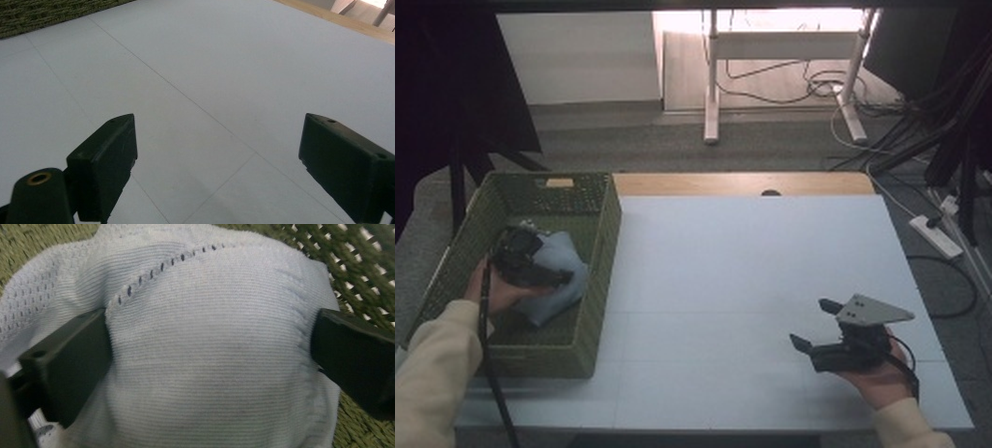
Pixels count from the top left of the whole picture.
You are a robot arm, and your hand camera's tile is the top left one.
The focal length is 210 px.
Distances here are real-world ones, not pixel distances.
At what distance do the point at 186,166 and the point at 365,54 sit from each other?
0.299 meters

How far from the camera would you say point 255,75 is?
259 millimetres

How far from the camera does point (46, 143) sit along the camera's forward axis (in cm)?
19.1

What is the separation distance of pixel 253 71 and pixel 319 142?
0.188 meters

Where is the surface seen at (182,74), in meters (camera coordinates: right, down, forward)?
(-0.019, -0.045, 0.257)

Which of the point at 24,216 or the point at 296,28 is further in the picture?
the point at 296,28

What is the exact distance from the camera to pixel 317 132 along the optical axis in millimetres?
89

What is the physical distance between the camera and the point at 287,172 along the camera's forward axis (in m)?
0.178

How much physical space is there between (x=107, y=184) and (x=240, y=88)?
7.86 inches

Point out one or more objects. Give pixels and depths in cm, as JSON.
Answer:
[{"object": "basket wall", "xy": [52, 12], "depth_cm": 31.4}]

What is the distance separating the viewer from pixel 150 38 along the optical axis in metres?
0.308

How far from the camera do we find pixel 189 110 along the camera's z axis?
0.221 m

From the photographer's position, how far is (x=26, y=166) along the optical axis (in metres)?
0.175

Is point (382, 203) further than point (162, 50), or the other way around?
point (162, 50)

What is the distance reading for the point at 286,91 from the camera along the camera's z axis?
24.3 centimetres

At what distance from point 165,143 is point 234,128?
6.8cm

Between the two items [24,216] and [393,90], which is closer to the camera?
[24,216]

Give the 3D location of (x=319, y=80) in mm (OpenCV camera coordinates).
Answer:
(149, -38, 255)
